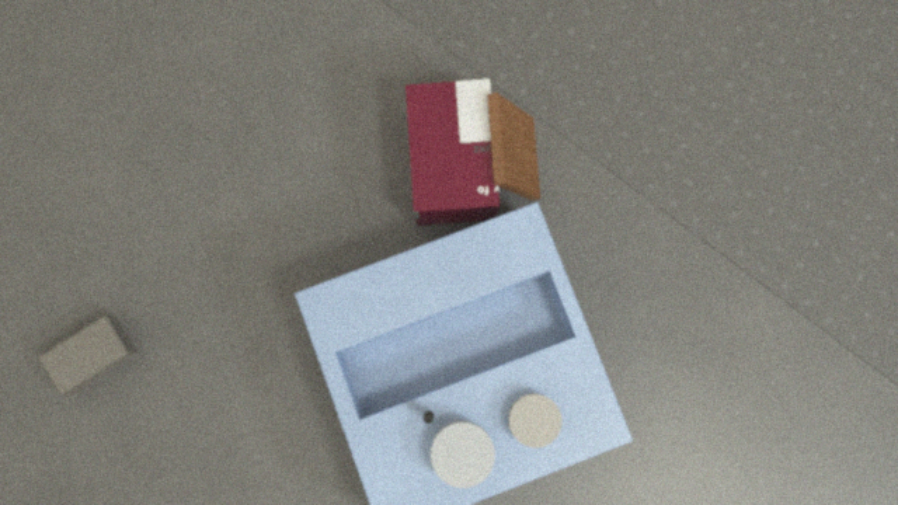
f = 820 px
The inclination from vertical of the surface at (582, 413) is 90°.
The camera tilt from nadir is 7°.
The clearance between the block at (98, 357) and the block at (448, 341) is 6 in.
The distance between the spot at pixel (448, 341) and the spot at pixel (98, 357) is 10 in.
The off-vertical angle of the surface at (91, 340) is 90°.
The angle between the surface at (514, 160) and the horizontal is 65°.
